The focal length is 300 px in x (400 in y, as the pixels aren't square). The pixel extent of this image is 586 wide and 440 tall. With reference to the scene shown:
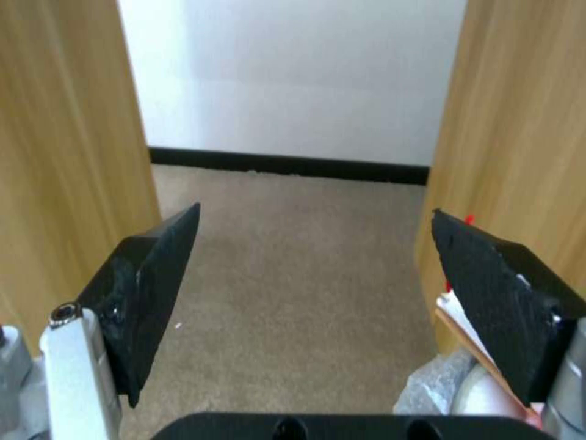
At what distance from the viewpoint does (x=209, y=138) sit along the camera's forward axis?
3.326ft

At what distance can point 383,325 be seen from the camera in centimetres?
63.7

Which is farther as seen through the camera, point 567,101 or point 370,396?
point 370,396

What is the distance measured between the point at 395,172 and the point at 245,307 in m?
0.608

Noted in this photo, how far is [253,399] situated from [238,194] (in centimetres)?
54.5

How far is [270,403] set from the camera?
1.744 ft

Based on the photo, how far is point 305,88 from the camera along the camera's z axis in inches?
35.72

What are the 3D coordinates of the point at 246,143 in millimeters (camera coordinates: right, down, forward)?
(-154, -198, 1006)

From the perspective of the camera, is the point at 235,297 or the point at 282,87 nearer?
the point at 235,297

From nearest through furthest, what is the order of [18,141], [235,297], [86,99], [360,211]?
1. [18,141]
2. [86,99]
3. [235,297]
4. [360,211]

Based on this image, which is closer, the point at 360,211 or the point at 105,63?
the point at 105,63

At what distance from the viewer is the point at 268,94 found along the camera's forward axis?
3.042 ft

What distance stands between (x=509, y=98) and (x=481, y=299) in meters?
0.386

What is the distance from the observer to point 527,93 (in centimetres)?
35.1

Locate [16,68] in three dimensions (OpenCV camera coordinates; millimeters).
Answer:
(-398, -166, 425)

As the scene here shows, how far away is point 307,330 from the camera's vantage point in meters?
0.632

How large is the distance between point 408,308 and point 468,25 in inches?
16.92

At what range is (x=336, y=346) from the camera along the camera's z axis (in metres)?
0.607

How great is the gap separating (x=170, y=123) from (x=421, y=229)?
828 mm

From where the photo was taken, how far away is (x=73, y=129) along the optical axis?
0.528m

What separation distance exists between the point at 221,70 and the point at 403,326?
0.741m

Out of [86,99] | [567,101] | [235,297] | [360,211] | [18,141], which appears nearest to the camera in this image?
[567,101]

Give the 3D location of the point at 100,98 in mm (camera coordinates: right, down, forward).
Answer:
(-382, -184, 585)
